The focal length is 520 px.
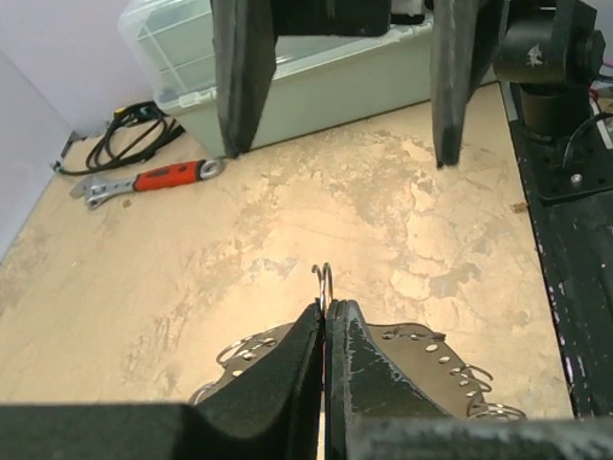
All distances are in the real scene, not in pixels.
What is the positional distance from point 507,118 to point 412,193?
0.141 m

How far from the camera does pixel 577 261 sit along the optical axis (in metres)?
0.409

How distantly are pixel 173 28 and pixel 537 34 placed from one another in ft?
1.235

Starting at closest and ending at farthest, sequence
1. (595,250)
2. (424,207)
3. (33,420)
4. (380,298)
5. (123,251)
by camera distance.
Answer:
(33,420)
(595,250)
(380,298)
(424,207)
(123,251)

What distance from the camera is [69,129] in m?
0.983

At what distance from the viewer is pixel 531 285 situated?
41.8cm

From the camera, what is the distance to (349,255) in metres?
0.520

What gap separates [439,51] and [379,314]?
1.206ft

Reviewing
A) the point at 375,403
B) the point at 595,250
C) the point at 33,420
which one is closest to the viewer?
the point at 33,420

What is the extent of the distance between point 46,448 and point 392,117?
2.062 ft

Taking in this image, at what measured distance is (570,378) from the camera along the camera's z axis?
1.175ft

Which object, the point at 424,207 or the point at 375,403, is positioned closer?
the point at 375,403

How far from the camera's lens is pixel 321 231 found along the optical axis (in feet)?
1.829

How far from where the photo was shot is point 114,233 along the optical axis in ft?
2.330

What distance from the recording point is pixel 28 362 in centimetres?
61.2

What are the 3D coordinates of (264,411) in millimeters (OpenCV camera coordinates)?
(-6, 26, 75)

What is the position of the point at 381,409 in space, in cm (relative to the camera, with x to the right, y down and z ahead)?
(1.1, 2.6, 7.5)

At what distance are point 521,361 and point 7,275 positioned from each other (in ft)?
2.220

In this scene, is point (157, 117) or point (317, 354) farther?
point (157, 117)

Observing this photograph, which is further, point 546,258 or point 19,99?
point 19,99

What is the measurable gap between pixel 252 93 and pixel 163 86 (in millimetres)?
535

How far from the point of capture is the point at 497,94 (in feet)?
1.918

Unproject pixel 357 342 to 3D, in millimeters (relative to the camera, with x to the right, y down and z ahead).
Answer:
(11, 24, 109)
